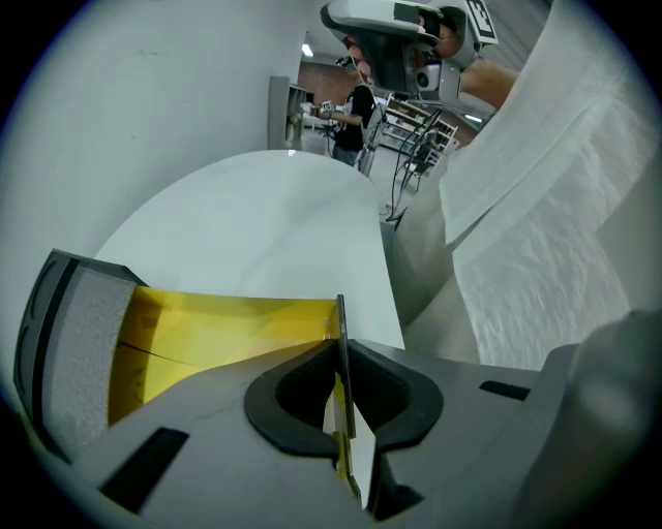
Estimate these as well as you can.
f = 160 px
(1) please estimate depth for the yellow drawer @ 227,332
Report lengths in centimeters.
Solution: 13.2 centimeters.
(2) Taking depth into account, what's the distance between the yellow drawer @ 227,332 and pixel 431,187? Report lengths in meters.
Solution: 0.377 meters.
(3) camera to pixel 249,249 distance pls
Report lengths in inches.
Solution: 7.6 inches.
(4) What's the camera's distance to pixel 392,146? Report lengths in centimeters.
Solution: 411.5 centimeters.
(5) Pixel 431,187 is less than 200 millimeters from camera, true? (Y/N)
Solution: N.
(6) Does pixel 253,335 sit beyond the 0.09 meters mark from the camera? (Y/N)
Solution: Y.
